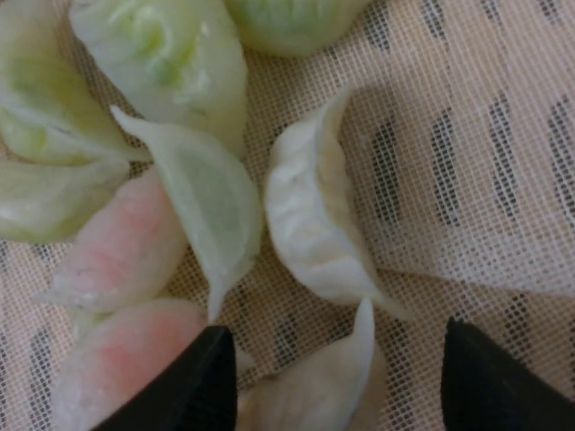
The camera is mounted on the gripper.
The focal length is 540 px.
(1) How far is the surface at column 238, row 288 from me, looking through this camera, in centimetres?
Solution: 13.5 centimetres
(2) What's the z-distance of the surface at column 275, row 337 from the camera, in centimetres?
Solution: 13.2 centimetres
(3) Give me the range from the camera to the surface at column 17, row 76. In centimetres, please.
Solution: 13.4 centimetres
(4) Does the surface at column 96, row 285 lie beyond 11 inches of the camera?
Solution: No
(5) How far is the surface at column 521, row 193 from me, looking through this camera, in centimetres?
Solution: 12.0 centimetres
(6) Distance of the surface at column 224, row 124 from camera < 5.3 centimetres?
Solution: No
